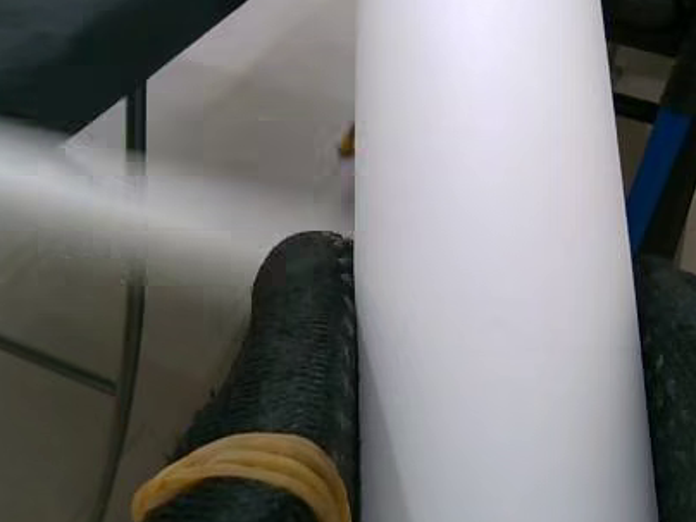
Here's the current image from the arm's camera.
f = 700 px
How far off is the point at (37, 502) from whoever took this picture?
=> I'd estimate 91.9 cm.
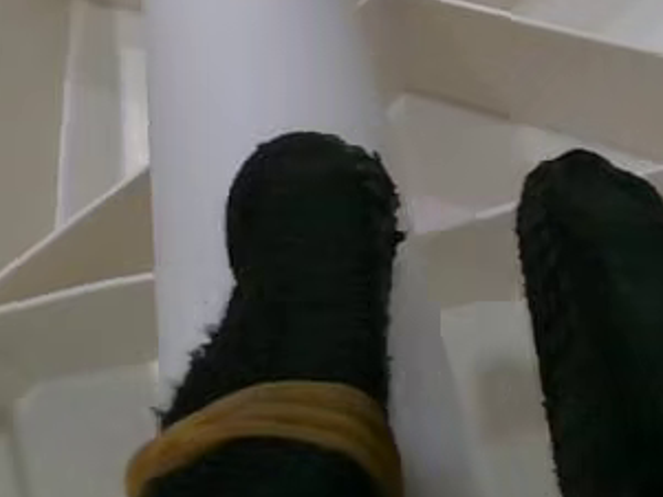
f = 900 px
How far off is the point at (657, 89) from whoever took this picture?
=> I'd estimate 18.2 cm.
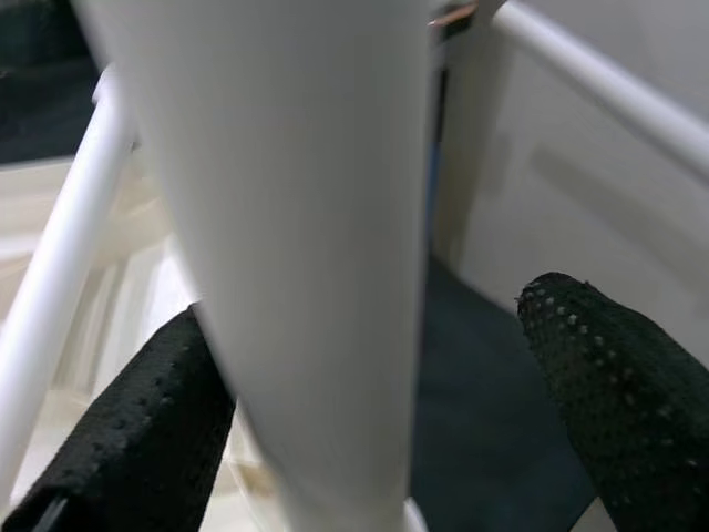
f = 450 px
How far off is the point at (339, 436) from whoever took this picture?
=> I'd estimate 7.9 cm.
